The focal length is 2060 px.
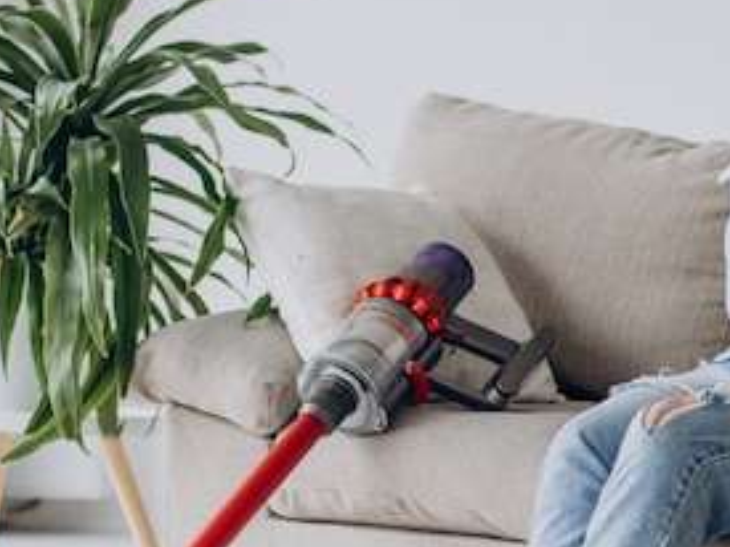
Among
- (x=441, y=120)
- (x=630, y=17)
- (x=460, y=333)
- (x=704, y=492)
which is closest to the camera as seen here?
(x=704, y=492)

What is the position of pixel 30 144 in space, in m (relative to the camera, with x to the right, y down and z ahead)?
(-0.47, -0.18, 2.96)

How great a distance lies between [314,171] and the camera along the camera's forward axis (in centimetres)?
514

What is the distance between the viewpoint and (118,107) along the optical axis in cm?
305

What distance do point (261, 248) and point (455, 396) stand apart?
1.21 ft

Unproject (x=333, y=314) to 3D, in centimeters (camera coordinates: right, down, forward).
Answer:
(-4, 5, 269)

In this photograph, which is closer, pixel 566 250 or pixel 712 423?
pixel 712 423

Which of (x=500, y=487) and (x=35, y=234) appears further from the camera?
(x=35, y=234)

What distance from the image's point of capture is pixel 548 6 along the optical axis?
487 cm

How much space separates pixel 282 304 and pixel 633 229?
545 mm

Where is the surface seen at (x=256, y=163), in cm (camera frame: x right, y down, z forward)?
(-27, -27, 520)

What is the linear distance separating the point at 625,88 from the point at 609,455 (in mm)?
2618

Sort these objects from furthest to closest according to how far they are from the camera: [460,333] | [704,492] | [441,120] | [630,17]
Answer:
[630,17]
[441,120]
[460,333]
[704,492]

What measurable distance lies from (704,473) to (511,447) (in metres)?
0.36

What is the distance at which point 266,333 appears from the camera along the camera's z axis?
2.77 meters

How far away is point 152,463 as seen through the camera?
208 inches

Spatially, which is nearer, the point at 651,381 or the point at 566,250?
the point at 651,381

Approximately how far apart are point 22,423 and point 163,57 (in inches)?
22.0

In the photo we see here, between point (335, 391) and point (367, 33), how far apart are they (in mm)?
2776

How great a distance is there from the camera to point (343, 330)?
8.09 feet

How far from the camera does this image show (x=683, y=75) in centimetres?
470

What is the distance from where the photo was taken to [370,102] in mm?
5067

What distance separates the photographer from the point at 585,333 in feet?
9.65
